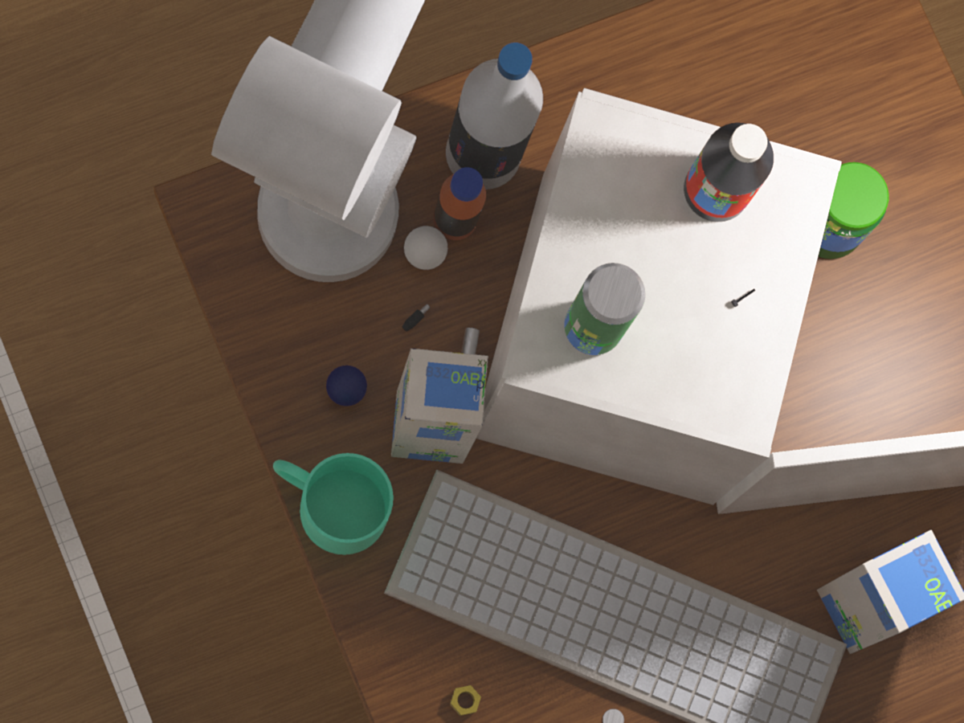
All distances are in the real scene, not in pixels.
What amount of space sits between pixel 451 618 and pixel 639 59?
605 millimetres

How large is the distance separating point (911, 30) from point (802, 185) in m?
0.41

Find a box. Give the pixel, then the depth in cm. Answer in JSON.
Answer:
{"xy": [892, 593], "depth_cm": 243.2}

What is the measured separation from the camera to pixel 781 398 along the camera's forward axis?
237.6 centimetres

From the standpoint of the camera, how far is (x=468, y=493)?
2594mm

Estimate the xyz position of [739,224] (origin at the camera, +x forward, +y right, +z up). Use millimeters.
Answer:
(2405, 231, 123)

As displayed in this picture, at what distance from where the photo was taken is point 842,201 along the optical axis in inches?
101.63

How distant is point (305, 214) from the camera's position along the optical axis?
2531 millimetres

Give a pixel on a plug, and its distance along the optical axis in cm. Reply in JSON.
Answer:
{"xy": [414, 318], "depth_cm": 263.1}

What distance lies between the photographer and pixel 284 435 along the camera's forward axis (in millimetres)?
2606

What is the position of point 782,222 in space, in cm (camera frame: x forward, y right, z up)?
(240.9, 27.1, 12.5)

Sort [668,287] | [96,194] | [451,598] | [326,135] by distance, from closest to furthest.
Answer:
[326,135]
[668,287]
[451,598]
[96,194]

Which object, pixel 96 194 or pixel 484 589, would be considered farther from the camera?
pixel 96 194

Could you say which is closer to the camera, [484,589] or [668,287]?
[668,287]

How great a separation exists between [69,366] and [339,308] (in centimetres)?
87.6

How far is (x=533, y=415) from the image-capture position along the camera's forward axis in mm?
2454

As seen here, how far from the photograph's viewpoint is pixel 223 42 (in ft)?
11.58

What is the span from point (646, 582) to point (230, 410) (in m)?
0.98

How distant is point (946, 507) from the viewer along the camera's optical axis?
8.708 ft
